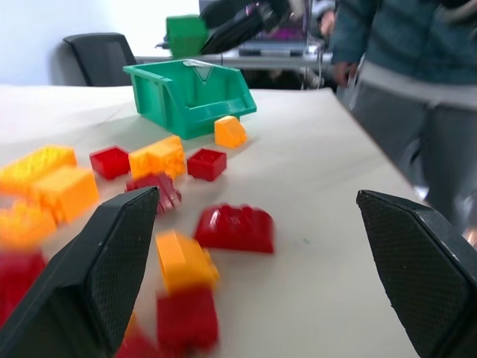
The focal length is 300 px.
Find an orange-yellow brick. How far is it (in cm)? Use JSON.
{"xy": [67, 192], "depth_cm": 25.2}
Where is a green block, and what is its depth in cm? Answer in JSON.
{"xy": [199, 89], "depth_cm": 58.8}
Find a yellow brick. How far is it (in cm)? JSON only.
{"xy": [188, 268], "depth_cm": 17.6}
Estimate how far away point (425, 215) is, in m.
0.07
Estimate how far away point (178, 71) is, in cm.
56.3
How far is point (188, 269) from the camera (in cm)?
17.7
